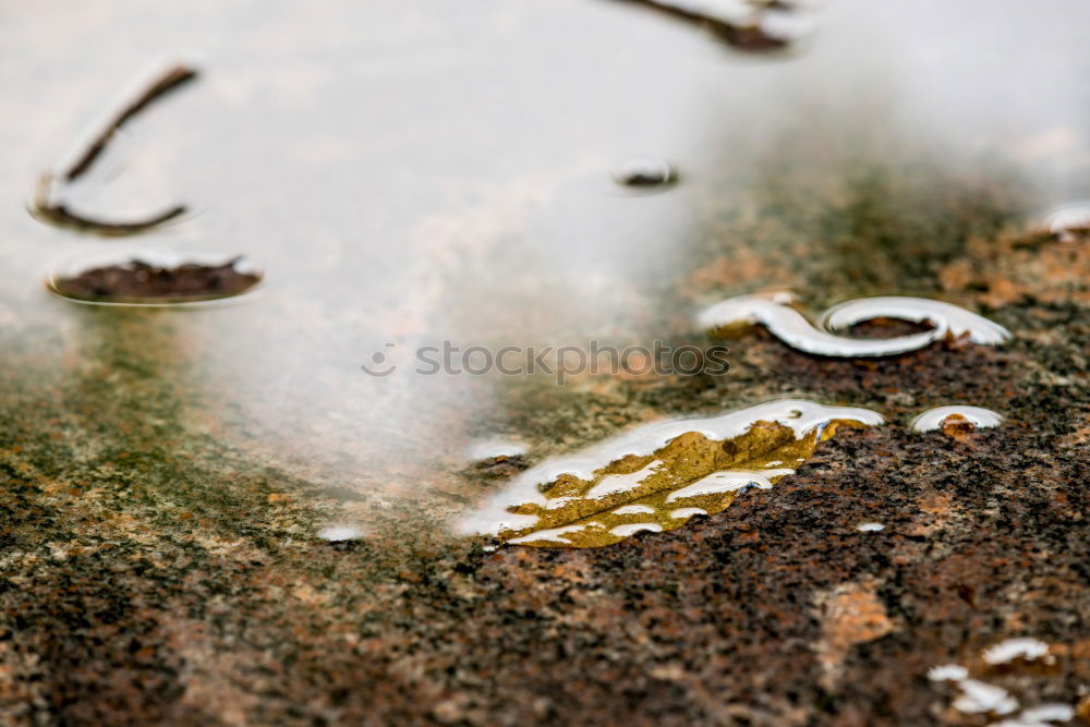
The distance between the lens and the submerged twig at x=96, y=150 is 26.8 centimeters.
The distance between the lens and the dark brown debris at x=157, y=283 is 23.8 centimeters.
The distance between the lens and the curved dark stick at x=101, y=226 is 25.2 centimeters.
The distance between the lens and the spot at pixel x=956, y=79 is 27.9 centimeters.
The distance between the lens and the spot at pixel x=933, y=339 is 21.7 centimeters.
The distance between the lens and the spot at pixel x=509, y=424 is 21.0 centimeters.
